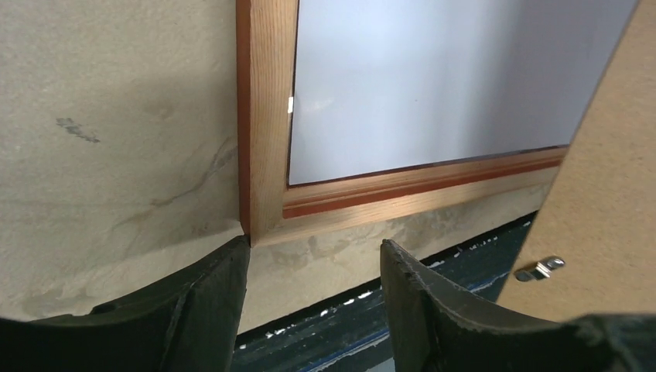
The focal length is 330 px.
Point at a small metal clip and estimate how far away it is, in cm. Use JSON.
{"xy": [536, 271], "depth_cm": 15.1}
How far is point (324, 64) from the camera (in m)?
0.135
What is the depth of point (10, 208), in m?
0.112
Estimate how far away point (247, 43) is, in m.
0.111
